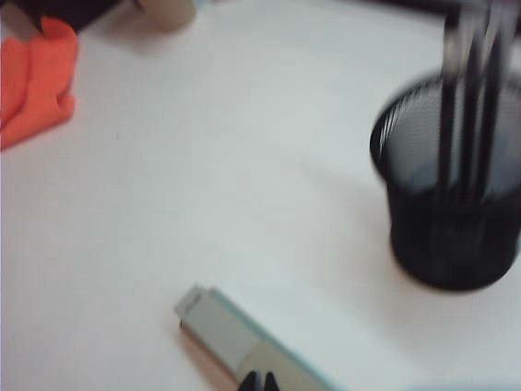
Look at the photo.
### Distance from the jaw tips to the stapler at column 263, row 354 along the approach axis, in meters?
0.098m

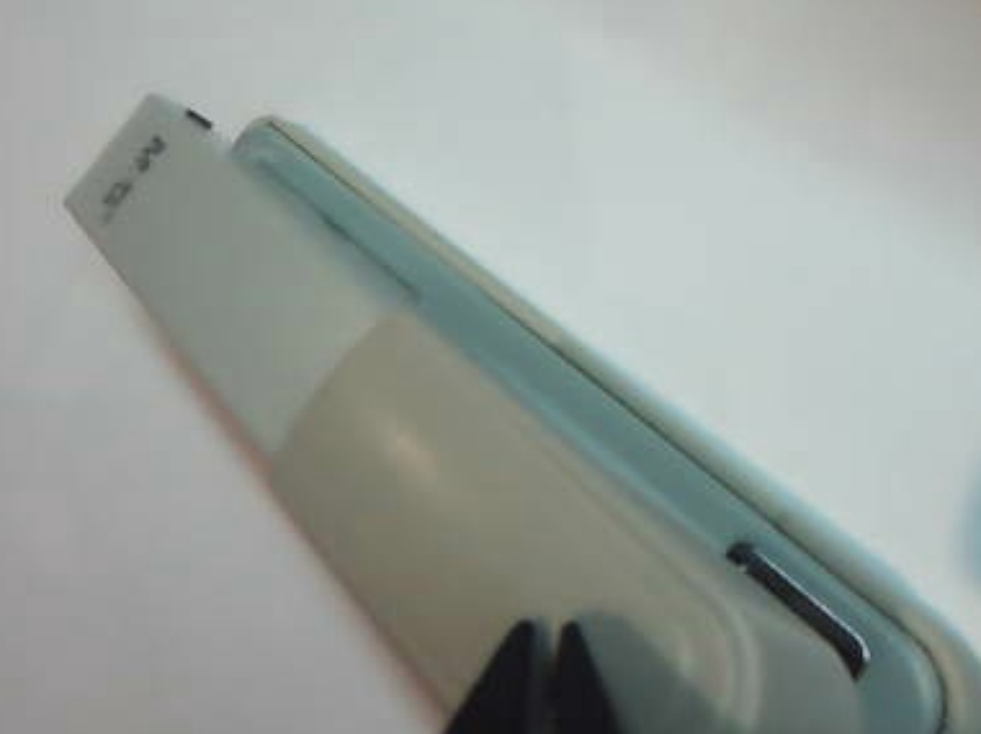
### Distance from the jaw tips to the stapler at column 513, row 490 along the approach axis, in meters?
0.023m

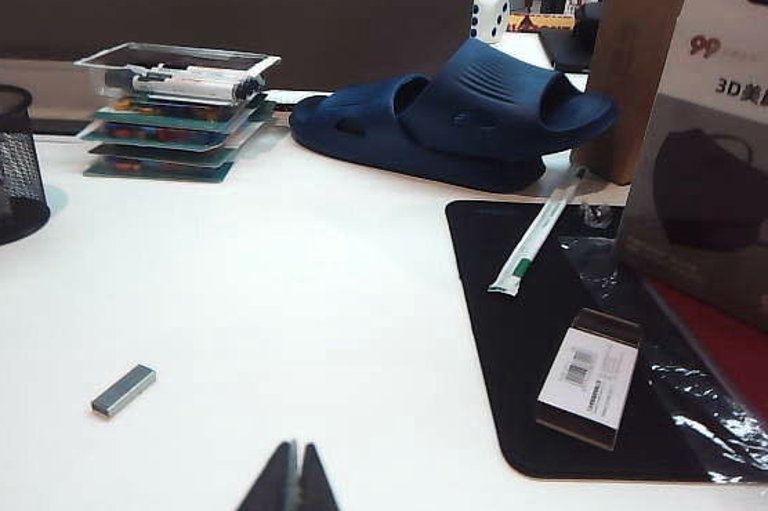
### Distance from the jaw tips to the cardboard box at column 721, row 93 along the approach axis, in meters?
0.291m

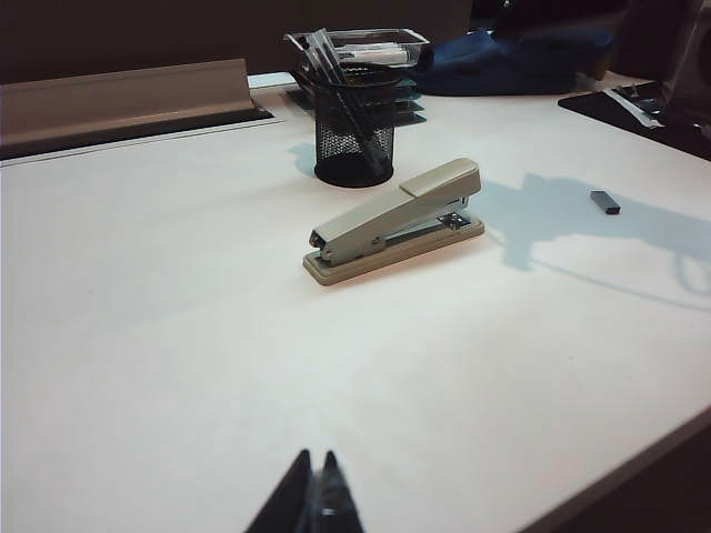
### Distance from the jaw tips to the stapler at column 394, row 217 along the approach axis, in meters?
0.285m

